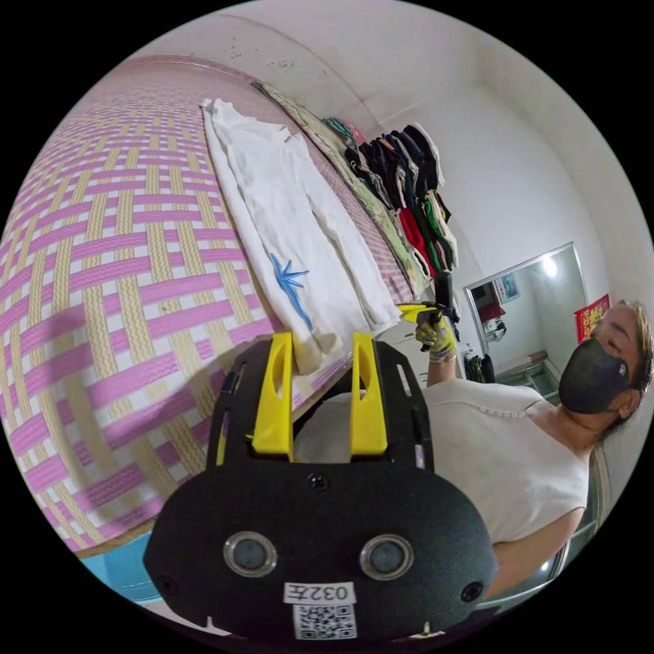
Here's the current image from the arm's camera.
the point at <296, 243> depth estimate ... 0.245 meters
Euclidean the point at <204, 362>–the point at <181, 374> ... 0.021 meters
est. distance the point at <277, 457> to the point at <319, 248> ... 0.294 meters
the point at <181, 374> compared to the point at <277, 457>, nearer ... The point at <277, 457>
